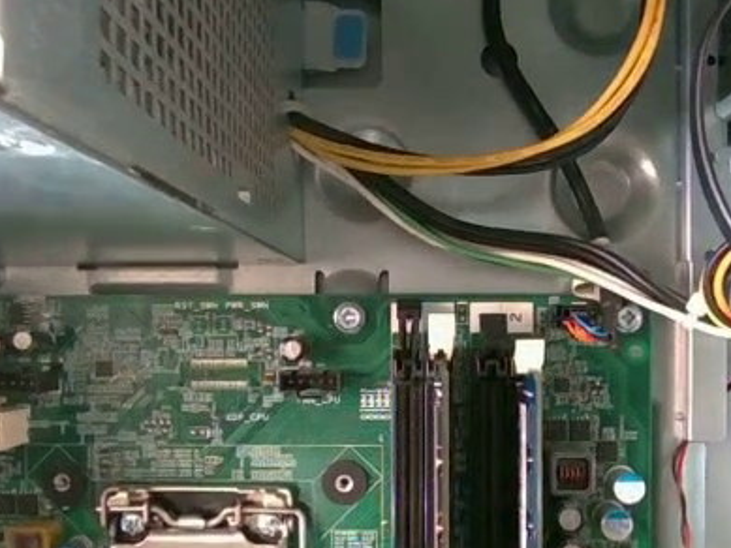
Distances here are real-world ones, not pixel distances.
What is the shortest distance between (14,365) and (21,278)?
2.4cm

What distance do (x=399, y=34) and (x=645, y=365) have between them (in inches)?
4.39

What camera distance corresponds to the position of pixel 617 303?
7.41 inches

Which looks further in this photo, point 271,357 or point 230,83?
point 271,357

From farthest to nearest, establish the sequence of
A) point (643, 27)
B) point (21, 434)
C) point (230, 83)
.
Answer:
point (21, 434) > point (643, 27) > point (230, 83)

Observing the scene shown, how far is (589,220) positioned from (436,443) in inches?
2.87

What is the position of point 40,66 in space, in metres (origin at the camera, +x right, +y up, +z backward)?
(-0.026, 0.017, -0.063)

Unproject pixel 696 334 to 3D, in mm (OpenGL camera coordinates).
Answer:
(88, -16, -194)

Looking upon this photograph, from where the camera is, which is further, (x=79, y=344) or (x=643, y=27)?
(x=79, y=344)

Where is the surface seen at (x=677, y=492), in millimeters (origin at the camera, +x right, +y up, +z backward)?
(85, -59, -194)

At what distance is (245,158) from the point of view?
13.9 cm

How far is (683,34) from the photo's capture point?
7.89 inches

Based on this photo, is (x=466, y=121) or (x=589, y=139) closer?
(x=589, y=139)

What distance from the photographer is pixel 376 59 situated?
21.0 centimetres

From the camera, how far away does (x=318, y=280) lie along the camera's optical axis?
8.01 inches

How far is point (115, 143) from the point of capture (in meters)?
0.08

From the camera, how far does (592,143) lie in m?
0.17

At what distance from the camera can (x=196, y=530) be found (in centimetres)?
19.0

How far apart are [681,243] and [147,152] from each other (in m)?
0.16

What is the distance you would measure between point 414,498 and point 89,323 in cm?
9.7

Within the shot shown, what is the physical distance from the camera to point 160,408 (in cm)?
19.7

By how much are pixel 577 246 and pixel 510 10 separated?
0.227 feet

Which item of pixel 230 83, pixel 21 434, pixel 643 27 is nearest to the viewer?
pixel 230 83
